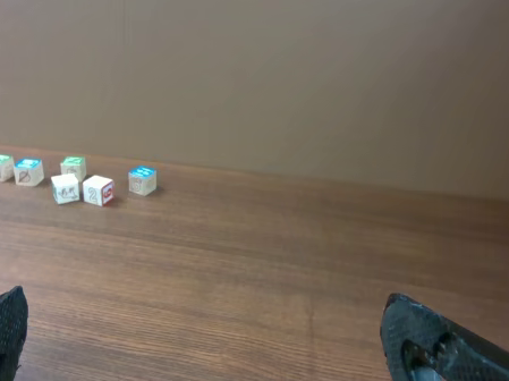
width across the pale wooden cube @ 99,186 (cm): 3.9
